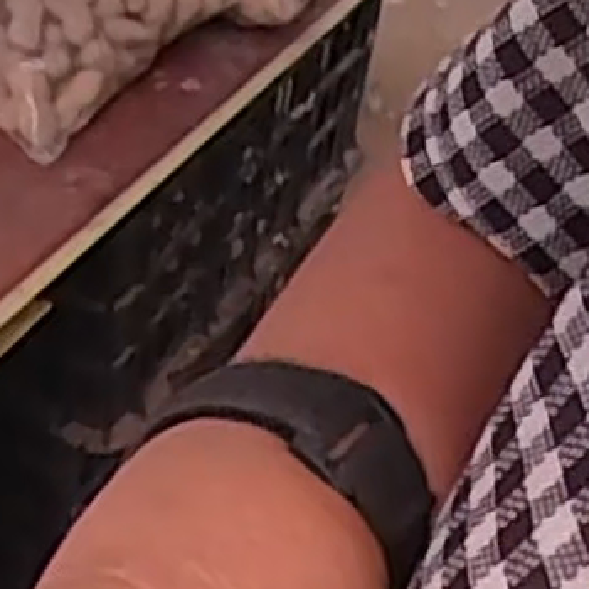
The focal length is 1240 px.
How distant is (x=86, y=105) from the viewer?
2.033ft

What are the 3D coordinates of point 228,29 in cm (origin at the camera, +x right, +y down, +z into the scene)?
(-3.8, -14.9, 70.7)

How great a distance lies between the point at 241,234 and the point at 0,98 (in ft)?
1.260

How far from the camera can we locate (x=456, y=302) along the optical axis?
0.920 feet

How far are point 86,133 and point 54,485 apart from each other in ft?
1.142

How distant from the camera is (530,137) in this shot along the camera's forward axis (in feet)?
0.913

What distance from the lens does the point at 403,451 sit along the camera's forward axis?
24.8 centimetres

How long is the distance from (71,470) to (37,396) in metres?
0.078

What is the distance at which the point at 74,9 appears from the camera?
2.068ft

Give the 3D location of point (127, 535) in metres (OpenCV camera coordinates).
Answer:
(-0.028, 0.041, 0.207)

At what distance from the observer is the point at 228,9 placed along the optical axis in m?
0.692

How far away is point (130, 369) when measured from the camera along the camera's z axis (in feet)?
2.700

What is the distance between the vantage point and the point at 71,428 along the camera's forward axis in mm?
832

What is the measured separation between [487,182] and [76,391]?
577 millimetres

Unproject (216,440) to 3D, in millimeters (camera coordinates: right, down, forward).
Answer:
(-15, 27, 234)

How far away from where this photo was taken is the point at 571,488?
178mm
